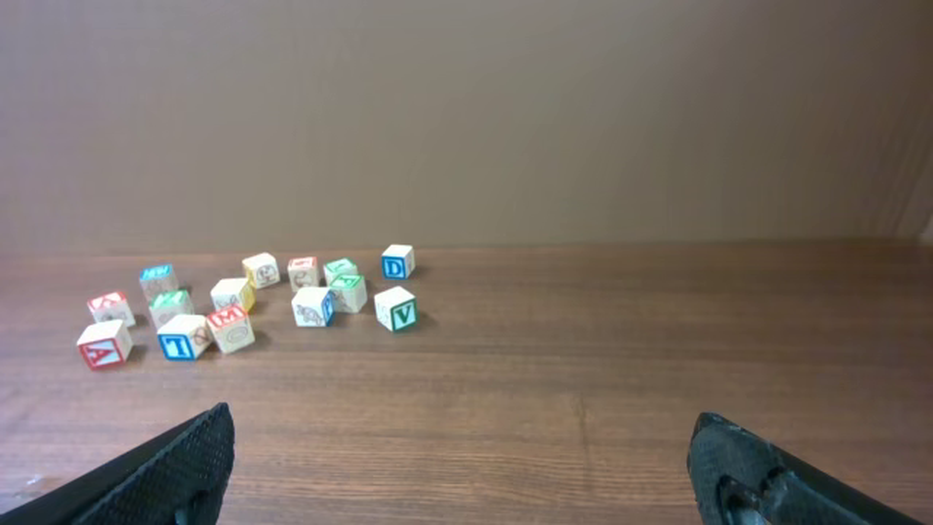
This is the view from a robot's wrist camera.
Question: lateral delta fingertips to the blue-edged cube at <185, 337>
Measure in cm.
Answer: 25.1 centimeters left or so.

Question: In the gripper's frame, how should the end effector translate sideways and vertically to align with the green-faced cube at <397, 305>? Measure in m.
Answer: It's 0.064 meters left and 0.155 meters down.

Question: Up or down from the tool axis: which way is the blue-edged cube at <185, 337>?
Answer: Move down.

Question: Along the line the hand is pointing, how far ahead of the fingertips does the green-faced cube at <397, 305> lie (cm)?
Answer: 32.1 centimeters more.

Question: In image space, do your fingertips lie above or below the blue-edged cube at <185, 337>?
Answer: The fingertips appear below the blue-edged cube at <185, 337> in the photo.

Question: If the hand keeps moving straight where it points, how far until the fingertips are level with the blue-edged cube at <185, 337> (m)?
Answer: About 0.283 meters along the axis.

